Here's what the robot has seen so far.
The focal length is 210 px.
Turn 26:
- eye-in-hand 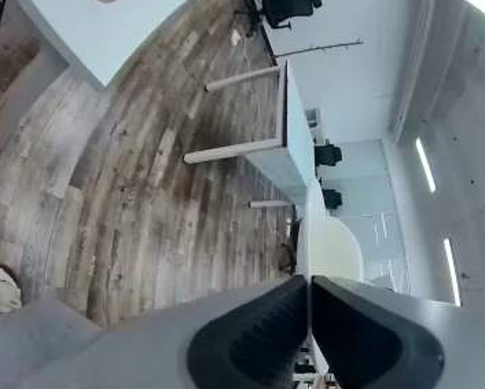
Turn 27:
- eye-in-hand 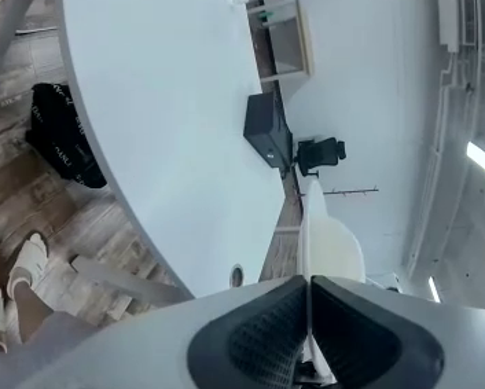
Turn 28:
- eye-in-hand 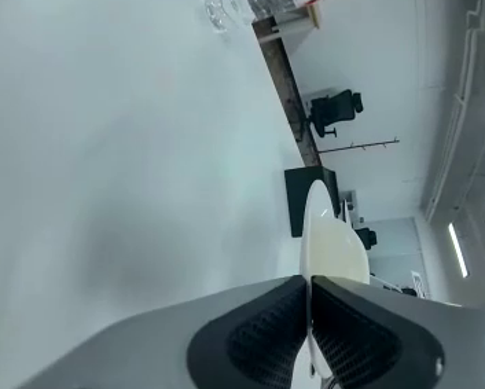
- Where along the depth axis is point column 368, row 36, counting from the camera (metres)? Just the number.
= 1.97
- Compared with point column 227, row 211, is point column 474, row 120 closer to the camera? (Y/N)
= N.
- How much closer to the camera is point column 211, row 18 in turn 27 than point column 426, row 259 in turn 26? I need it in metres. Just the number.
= 2.66
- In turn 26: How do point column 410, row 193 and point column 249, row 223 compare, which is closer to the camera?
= point column 249, row 223
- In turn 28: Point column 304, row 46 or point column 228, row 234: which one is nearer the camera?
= point column 228, row 234
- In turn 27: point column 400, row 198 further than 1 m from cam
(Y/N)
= Y.
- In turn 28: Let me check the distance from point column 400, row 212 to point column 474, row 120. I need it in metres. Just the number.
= 3.23
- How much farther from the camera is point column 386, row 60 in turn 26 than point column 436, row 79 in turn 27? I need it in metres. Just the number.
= 0.74
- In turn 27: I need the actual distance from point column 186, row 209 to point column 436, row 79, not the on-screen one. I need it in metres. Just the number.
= 3.85
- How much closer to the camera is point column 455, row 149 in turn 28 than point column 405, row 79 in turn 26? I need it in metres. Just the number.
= 0.73
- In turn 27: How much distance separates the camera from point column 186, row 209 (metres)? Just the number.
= 0.33
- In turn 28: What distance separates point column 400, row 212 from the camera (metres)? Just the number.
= 4.51
